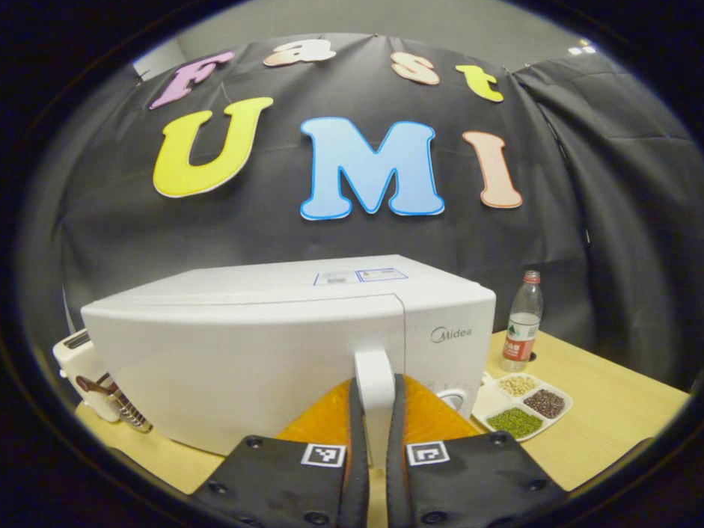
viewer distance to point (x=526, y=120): 59.8cm.
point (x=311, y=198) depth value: 52.1cm.
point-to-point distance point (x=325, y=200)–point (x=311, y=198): 3.1cm.
